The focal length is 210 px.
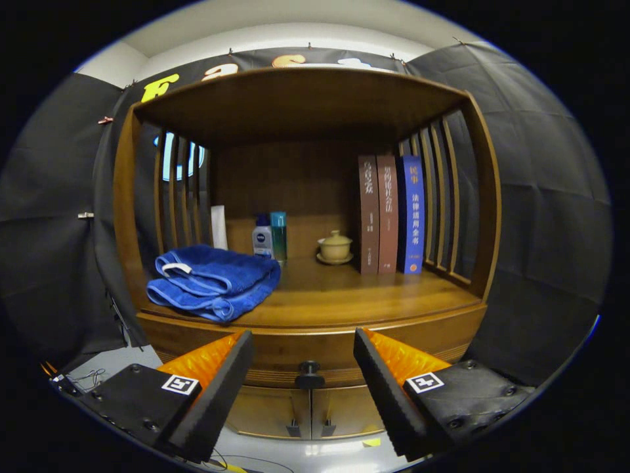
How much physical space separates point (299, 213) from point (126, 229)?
1.376 ft

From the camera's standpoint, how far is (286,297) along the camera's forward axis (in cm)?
32.2

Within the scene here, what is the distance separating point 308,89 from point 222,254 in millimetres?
349

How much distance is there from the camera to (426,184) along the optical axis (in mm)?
412

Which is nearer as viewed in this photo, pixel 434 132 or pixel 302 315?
pixel 302 315

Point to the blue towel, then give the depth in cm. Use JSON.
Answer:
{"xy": [211, 281], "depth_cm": 27.0}

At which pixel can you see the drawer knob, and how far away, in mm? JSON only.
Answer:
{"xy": [309, 374], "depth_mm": 203}

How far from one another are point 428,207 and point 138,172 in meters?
1.238

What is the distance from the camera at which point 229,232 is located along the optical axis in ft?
1.877

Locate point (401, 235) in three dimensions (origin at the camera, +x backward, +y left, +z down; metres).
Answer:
(-0.410, -0.174, -0.004)

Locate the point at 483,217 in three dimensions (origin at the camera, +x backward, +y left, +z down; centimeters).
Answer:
(-24.2, -24.8, -3.6)

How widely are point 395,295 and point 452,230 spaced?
170mm

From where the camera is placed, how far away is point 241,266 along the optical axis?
0.315m

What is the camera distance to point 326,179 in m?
0.555

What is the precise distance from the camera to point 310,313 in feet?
0.882

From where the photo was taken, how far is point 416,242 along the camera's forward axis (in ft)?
1.291

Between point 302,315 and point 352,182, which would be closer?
point 302,315

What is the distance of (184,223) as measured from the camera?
40.2 cm
